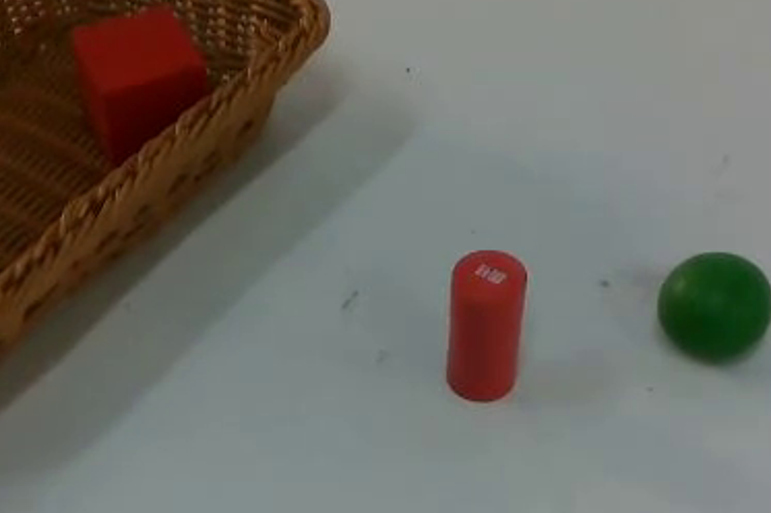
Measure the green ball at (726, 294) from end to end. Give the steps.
True size ≈ 4.3 cm
Endpoints: (676, 345), (755, 266)
Size in pixels = √((755 − 676)² + (345 − 266)²) = 112 px
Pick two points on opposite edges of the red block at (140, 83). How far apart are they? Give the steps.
True size ≈ 5.9 cm
Endpoints: (83, 99), (205, 66)
Size in pixels = √((205 − 83)² + (99 − 66)²) = 126 px
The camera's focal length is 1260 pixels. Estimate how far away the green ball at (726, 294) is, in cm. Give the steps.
Distance from the camera = focal length × true size / size in pixels = 1260 × 4.3 / 112 = 48.4 cm
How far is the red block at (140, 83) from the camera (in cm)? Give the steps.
Distance from the camera = focal length × true size / size in pixels = 1260 × 5.9 / 126 = 59.0 cm
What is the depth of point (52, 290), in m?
0.538
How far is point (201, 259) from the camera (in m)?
0.587
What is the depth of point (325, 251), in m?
0.587
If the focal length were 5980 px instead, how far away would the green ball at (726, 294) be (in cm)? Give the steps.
Distance from the camera = focal length × true size / size in pixels = 5980 × 4.3 / 112 = 229.6 cm
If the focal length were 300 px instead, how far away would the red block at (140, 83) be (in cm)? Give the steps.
Distance from the camera = focal length × true size / size in pixels = 300 × 5.9 / 126 = 14.0 cm
